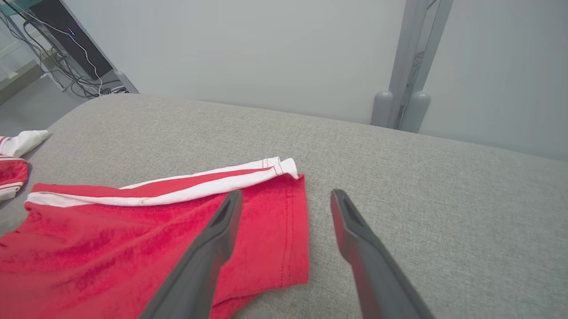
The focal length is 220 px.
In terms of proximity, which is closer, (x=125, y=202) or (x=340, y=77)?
(x=125, y=202)

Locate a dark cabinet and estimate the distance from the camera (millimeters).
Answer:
(66, 27), 1132 millimeters

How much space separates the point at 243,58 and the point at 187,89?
303mm

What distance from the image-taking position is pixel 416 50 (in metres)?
0.388

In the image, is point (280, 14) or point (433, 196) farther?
point (280, 14)

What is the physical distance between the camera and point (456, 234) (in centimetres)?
19.4

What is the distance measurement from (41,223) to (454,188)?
0.414m

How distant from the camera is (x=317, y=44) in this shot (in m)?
0.451

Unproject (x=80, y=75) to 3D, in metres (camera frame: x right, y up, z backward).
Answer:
(-1.320, 0.536, -1.373)

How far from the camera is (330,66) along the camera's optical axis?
47.3 centimetres

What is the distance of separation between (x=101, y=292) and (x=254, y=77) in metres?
0.536

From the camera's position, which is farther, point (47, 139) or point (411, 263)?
point (47, 139)

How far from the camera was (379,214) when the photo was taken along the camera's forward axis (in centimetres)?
21.2

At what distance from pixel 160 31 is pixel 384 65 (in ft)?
1.943

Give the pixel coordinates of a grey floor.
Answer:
[31, 111]

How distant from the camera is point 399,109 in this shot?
487 mm

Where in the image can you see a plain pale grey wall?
(248, 49)

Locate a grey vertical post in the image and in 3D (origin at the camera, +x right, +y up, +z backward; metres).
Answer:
[413, 44], at (0.231, 0.202, -0.382)

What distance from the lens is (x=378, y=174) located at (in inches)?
9.61

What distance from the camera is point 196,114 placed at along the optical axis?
0.372m

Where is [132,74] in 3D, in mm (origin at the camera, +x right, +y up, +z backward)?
(-581, 323, -826)
